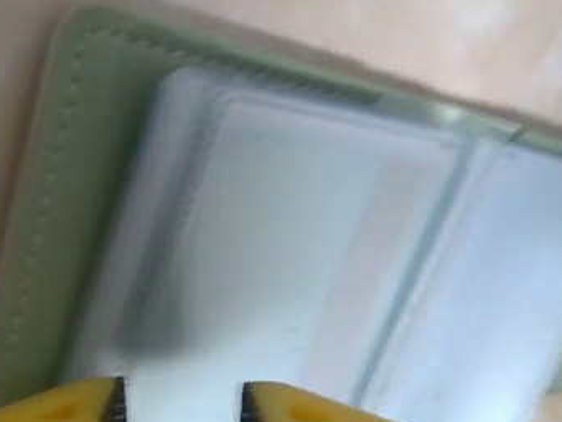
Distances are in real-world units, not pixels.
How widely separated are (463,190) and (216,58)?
6.0 cm

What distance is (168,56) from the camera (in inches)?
3.43

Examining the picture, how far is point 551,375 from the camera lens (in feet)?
0.590

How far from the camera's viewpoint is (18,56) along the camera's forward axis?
0.076 metres

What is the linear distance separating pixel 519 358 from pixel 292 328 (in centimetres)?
7.9

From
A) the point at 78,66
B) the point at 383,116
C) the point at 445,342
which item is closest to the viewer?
the point at 78,66

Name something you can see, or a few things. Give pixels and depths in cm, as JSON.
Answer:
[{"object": "card holder", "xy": [323, 251], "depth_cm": 11.0}]

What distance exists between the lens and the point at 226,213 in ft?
0.307

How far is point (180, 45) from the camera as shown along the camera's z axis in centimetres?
8.8

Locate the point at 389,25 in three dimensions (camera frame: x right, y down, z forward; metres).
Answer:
(0.018, -0.032, 0.113)

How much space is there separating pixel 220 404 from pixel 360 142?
4.9 cm

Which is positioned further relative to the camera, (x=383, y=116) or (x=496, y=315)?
(x=496, y=315)

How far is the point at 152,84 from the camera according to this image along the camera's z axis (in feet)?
0.283

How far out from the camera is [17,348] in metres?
0.089

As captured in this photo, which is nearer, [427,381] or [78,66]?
[78,66]

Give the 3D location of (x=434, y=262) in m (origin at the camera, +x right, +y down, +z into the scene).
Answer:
(0.029, 0.010, 0.133)

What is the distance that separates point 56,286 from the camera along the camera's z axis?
0.088 metres

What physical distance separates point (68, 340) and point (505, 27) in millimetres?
101
